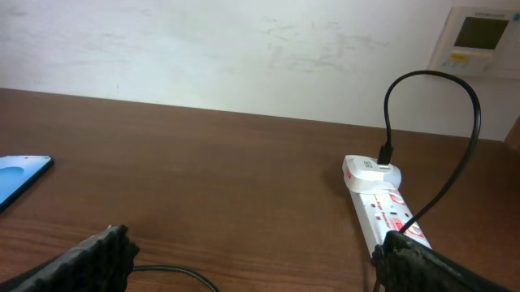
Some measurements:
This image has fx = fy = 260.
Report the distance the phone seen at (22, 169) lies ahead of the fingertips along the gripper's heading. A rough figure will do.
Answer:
25 centimeters.
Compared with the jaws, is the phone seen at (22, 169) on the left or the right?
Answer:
Left.
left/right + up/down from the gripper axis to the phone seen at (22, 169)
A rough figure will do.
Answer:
33 centimeters left, then 11 centimeters down.
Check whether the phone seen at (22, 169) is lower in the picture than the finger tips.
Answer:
No.
